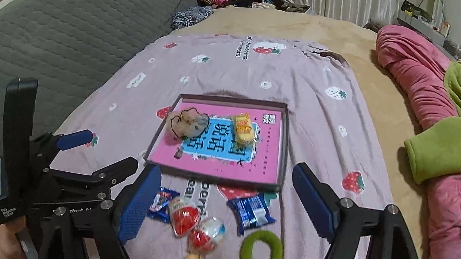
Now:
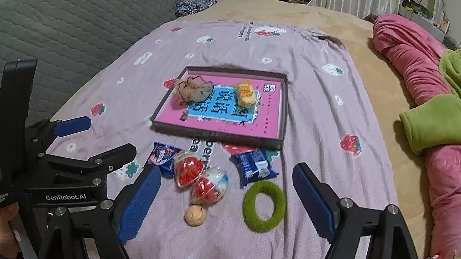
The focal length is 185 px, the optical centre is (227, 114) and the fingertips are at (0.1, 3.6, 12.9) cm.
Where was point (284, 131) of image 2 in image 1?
[284, 170]
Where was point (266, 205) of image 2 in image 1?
[263, 253]
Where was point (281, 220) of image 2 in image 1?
out of view
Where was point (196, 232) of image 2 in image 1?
out of view
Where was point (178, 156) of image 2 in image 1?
[173, 205]
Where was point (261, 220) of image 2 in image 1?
out of view
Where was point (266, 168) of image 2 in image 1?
[264, 216]
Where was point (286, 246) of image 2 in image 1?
out of view
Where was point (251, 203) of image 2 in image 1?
[248, 250]
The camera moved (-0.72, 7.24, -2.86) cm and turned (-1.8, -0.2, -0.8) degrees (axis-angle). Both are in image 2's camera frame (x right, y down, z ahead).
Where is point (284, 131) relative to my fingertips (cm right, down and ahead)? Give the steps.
In image 1: (284, 170)
Lens distortion: too large to triangulate
Depth by eye ≈ 36.6 cm
Right of the camera ≈ 11.6 cm
Down from the camera ≈ 3.4 cm
Offset = (right, down, depth) − fingertips = (11.6, 3.4, 36.6) − (0.1, 3.6, 12.9) = (11.5, -0.2, 23.7) cm
Would the fingertips close on that exact spot? no
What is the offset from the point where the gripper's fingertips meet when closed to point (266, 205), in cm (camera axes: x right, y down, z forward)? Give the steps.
In image 1: (263, 253)
Lens distortion: too large to triangulate
Depth by eye ≈ 27.6 cm
Right of the camera ≈ 6.4 cm
Down from the camera ≈ 15.1 cm
Offset = (right, down, depth) − fingertips = (6.4, 15.1, 27.6) − (0.1, 3.6, 12.9) = (6.3, 11.5, 14.7) cm
Would the fingertips close on that exact spot? no
